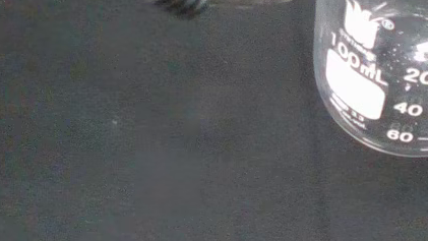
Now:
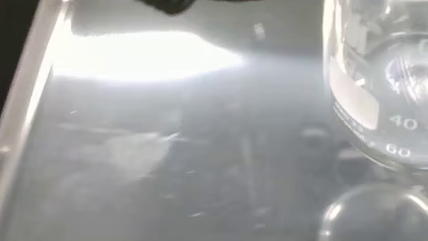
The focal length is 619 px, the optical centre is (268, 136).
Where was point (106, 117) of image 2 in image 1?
out of view
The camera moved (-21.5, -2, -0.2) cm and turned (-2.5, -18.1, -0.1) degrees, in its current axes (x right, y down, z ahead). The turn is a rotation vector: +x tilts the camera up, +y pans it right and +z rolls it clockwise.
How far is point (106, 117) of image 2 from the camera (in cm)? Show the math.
Same point in image 1: out of view, so can't triangulate
Estimated depth ≈ 32.2 cm
